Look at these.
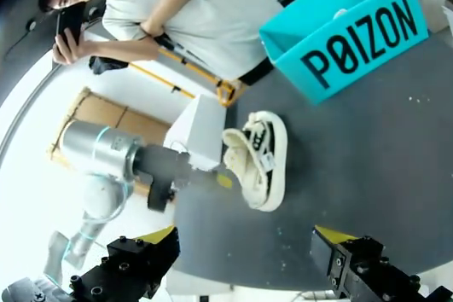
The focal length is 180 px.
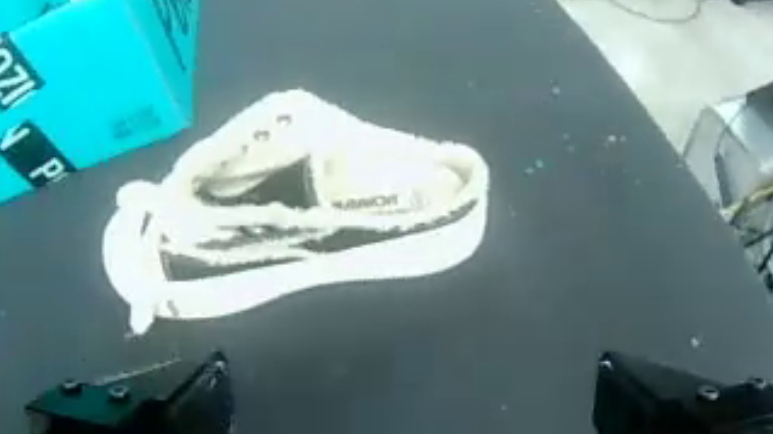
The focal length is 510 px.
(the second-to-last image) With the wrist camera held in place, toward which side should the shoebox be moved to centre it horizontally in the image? Left.
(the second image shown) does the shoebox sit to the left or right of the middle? Left.
